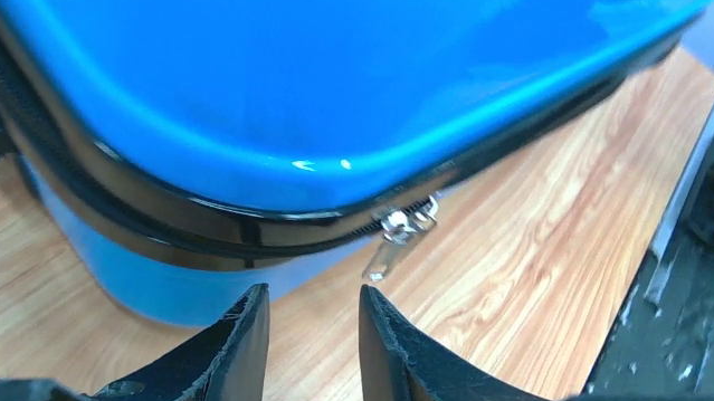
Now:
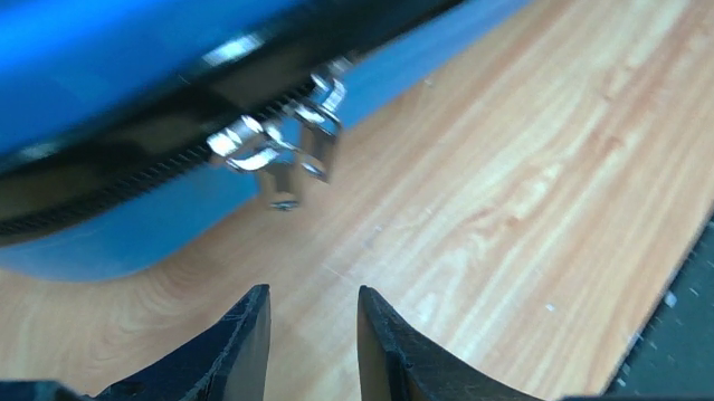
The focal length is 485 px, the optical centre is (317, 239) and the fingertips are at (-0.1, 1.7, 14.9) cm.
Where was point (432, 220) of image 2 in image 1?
[425, 314]
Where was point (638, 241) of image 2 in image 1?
[566, 343]
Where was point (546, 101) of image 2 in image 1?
[498, 238]
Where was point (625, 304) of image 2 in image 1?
[561, 388]
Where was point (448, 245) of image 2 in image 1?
[437, 333]
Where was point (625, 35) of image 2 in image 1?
[546, 200]
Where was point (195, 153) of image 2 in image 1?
[372, 227]
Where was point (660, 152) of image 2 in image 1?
[575, 282]
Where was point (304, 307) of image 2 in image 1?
[332, 372]
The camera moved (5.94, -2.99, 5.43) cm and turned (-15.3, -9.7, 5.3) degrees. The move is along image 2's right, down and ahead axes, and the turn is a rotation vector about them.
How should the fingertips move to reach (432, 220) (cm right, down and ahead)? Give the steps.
Match in image 1: (425, 314)
Lens distortion: small
With the camera's turn undone = (425, 314) rotated by (15.3, 9.7, -5.3) degrees = (516, 169)
Disparity in x = 516 − 432 = 84 px
Pixels from centre = 516 − 317 = 199 px
Depth = (focal length × move right − pixels from centre × move ahead) ÷ disparity = (485 × 5.94 − 199 × 5.43) ÷ 84 = (2880.9 − 1080.57) ÷ 84 = 1800.33 ÷ 84 = 21.4 cm
Right of the camera = (x − centre x) × depth ÷ focal length = (432 − 317) × 21.4 ÷ 485 = 5.1 cm
Down from the camera = (y − centre y) × depth ÷ focal length = (220 − 239) × 21.4 ÷ 485 = -0.8 cm
Offset = (right, down, depth) − fingertips = (5.1, -0.8, 21.4) − (-0.1, 1.7, 14.9) = (5.2, -2.5, 6.5) cm
Would closing now pinch that exact spot? no
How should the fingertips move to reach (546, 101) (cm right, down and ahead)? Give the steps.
Match in image 1: (498, 238)
Lens distortion: small
With the camera's turn undone = (498, 238) rotated by (15.3, 9.7, -5.3) degrees = (603, 76)
Disparity in x = 603 − 546 = 57 px
Pixels from centre = 603 − 317 = 286 px
Depth = (focal length × move right − pixels from centre × move ahead) ÷ disparity = (485 × 5.94 − 286 × 5.43) ÷ 57 = (2880.9 − 1552.98) ÷ 57 = 1327.92 ÷ 57 = 23.3 cm
Right of the camera ≈ 11.2 cm
Down from the camera ≈ -6.7 cm
Offset = (right, down, depth) − fingertips = (11.2, -6.7, 23.3) − (-0.1, 1.7, 14.9) = (11.3, -8.4, 8.4) cm
Would closing now pinch that exact spot? no
